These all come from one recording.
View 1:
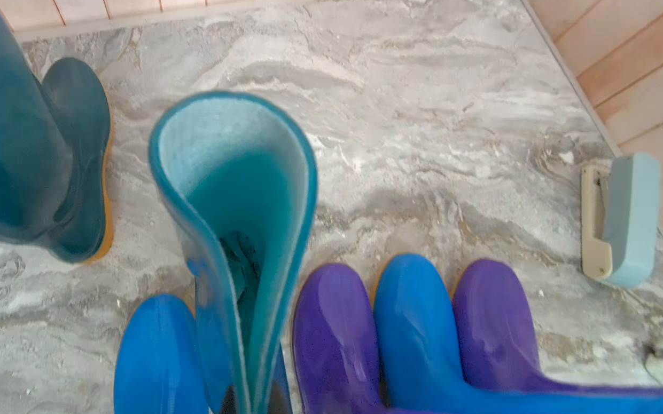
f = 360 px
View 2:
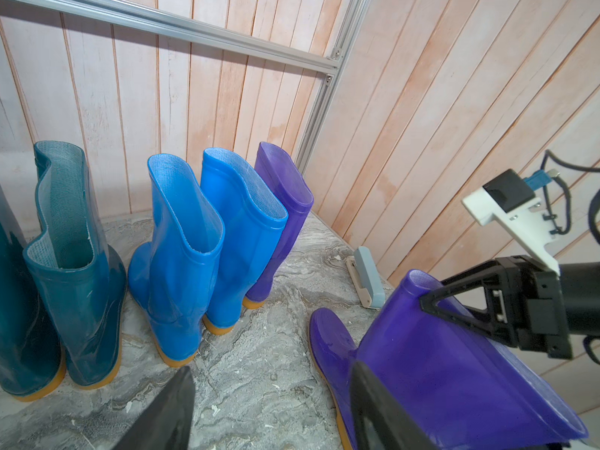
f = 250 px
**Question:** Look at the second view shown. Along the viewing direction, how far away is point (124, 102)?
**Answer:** 0.460 m

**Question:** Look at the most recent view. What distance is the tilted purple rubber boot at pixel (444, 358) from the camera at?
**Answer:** 0.286 m

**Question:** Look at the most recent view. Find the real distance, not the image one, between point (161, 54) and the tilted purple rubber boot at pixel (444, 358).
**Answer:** 0.636 m

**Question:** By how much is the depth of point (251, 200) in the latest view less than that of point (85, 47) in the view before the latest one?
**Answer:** 0.121 m

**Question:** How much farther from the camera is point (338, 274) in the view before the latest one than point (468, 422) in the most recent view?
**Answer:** 0.116 m

